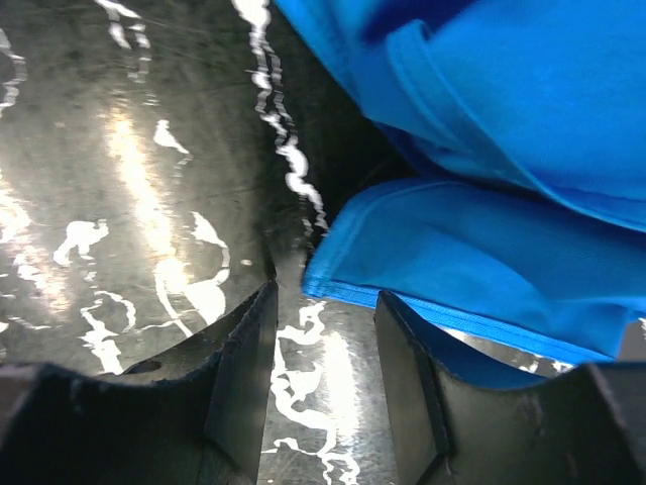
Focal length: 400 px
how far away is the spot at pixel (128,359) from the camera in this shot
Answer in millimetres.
163 mm.
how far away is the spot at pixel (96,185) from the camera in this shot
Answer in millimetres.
128 mm.
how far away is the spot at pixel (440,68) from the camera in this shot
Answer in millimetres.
86 mm.
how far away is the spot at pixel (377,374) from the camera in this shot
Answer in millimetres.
185 mm.
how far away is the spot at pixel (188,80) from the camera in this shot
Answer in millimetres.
117 mm.
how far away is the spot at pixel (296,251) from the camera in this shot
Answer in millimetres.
148 mm.
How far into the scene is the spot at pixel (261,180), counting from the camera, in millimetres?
134 mm.
